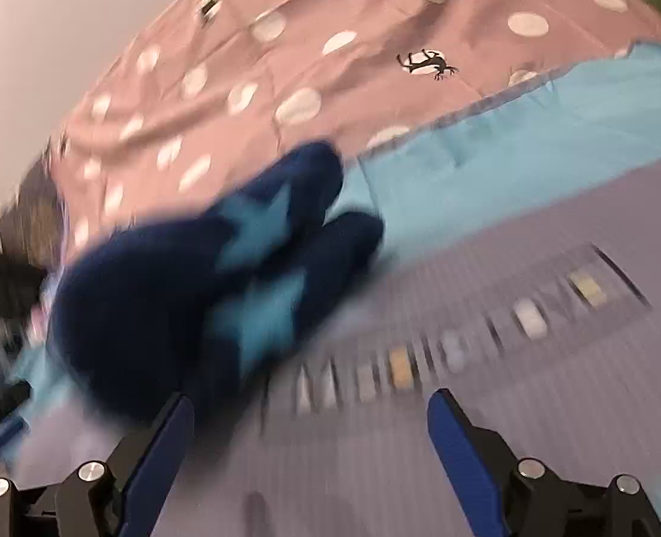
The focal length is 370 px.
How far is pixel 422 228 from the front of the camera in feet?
1.137

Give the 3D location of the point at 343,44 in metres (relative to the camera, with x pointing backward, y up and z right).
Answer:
(-0.566, 0.399, 0.026)

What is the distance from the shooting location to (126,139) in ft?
2.515

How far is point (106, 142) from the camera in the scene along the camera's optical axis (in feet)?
2.599

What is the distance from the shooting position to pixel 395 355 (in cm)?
16.5

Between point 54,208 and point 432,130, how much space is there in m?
1.108

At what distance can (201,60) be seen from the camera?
0.696m

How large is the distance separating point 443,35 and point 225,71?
0.447 meters

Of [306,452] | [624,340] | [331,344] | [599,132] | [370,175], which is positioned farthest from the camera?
[370,175]

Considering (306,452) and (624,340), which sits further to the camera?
(306,452)

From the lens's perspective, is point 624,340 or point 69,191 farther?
point 69,191

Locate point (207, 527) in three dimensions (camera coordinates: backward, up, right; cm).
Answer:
(-13.2, -11.9, -5.6)

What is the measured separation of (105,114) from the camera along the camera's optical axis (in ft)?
2.616

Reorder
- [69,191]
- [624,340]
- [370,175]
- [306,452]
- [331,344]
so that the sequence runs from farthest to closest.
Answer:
1. [69,191]
2. [370,175]
3. [331,344]
4. [306,452]
5. [624,340]

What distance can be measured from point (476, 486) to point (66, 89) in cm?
131.3

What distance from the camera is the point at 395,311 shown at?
191mm

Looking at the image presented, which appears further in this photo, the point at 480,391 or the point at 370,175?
the point at 370,175

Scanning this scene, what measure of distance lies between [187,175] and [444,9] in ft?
1.794

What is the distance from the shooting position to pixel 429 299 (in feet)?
0.607

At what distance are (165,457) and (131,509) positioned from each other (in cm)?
2.4

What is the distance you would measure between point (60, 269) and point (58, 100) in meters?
0.565

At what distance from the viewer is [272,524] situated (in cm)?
12.3

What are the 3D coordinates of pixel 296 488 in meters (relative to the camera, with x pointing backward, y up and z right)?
(-0.132, -0.091, -0.013)
